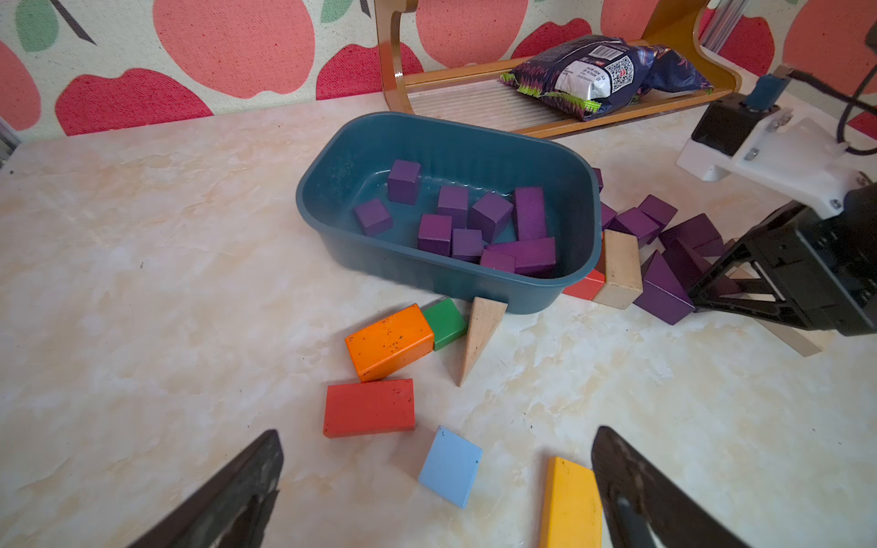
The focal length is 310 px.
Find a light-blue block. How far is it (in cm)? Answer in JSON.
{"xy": [449, 471], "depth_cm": 17.6}
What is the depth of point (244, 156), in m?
0.379
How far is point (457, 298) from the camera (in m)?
0.265
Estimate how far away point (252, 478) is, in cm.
8.1
